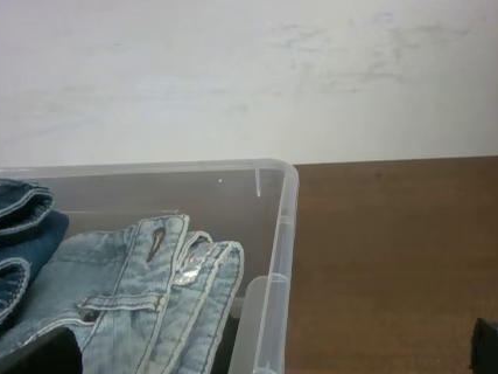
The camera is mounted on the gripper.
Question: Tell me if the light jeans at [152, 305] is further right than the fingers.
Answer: no

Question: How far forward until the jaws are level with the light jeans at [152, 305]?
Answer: 10.3 centimetres

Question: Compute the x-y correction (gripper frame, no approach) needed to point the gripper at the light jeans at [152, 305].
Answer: 6.2 centimetres left / 7.0 centimetres down

